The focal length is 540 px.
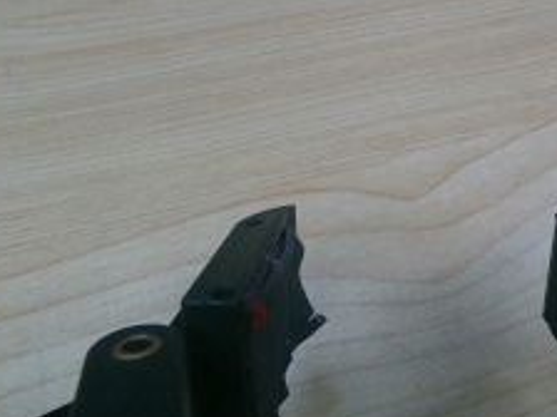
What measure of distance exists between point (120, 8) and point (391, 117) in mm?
108

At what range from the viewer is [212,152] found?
0.16m

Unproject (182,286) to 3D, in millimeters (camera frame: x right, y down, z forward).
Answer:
(-22, 19, 136)

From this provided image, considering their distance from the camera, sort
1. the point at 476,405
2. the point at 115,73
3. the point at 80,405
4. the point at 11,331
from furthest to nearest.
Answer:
the point at 115,73 > the point at 11,331 > the point at 476,405 > the point at 80,405

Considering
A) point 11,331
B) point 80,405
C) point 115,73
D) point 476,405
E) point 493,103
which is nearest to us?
point 80,405

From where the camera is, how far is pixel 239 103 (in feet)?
0.56

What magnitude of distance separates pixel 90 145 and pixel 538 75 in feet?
0.45

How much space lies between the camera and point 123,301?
0.14 m

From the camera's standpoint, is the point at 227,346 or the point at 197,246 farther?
the point at 197,246

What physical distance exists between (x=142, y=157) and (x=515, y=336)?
0.11 meters

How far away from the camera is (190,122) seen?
0.549ft

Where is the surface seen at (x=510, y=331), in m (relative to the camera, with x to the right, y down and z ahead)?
(0.053, 0.028, 0.116)

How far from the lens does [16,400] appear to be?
12.6cm

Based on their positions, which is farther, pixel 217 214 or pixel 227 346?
pixel 217 214

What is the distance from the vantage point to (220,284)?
0.08m

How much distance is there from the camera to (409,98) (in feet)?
0.53

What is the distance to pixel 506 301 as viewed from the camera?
12.0 cm

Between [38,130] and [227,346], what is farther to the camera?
[38,130]

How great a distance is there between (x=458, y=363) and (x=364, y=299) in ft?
0.09

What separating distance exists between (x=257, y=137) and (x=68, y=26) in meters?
0.09

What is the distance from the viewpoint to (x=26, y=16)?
208 mm

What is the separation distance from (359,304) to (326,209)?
0.03 meters

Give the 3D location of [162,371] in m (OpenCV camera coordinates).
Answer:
(-0.013, 0.019, 0.066)
